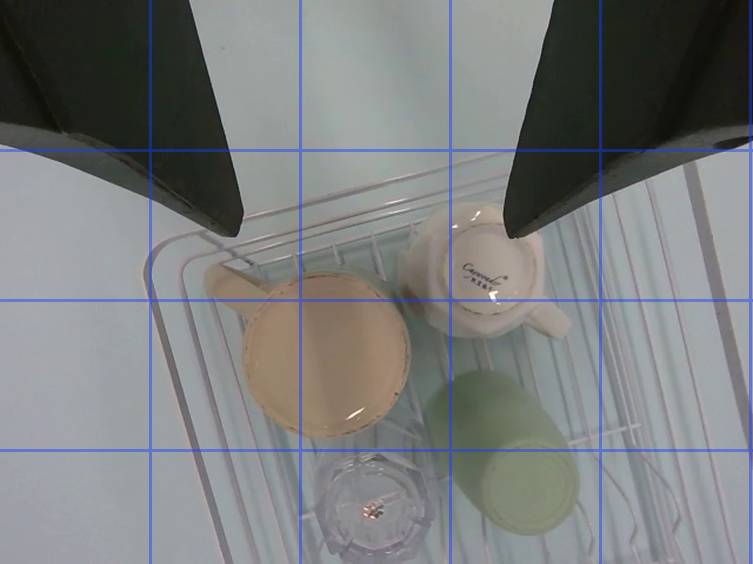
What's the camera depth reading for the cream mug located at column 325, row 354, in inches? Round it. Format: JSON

{"result_in": 8}

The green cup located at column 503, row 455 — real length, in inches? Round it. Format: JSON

{"result_in": 5}

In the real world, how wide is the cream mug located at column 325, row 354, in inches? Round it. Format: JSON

{"result_in": 3}

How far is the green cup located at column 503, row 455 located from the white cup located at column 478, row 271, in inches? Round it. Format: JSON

{"result_in": 4}

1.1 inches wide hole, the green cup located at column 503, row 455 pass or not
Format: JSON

{"result": false}

